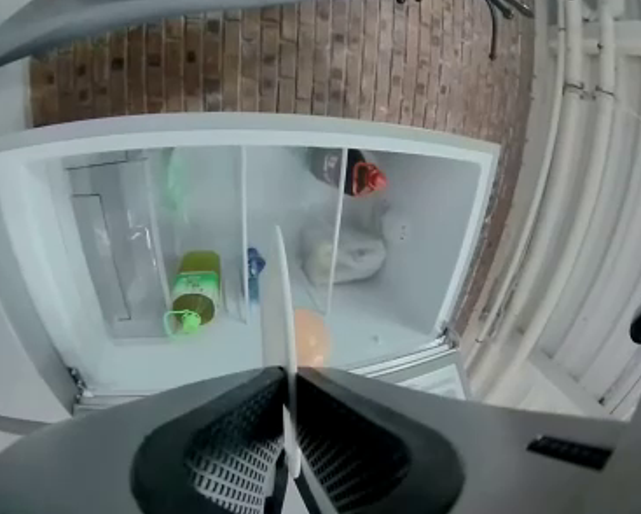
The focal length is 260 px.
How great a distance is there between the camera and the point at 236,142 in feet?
0.97

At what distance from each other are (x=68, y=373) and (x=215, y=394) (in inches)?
20.38

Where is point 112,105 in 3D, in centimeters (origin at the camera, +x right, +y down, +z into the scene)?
(-65.1, -47.4, 60.1)

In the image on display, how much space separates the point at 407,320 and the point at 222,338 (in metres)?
0.46

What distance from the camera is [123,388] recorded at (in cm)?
39.4

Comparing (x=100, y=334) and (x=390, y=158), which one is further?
(x=390, y=158)

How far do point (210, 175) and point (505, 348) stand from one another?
189.4 cm

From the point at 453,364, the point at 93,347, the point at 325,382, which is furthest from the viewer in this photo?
the point at 453,364

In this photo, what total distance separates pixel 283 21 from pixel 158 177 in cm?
66.7

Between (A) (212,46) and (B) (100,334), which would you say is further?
(A) (212,46)

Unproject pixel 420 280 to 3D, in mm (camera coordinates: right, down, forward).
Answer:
(248, 60, 644)

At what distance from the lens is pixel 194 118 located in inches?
10.41

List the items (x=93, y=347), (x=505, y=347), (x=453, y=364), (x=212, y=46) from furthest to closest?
(x=505, y=347) > (x=212, y=46) > (x=453, y=364) > (x=93, y=347)

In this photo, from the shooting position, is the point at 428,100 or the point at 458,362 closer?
the point at 458,362

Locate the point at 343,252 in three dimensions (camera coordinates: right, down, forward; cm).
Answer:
(6.4, -1.2, 74.5)

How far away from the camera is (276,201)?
0.78 m

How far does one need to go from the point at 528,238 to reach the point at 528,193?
10.18 inches

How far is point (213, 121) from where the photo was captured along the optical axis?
0.27 m

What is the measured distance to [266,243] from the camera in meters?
0.83

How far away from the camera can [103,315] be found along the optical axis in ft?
1.43

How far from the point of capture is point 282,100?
791 millimetres

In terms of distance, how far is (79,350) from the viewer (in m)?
0.34

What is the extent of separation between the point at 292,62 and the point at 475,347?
200.6 cm
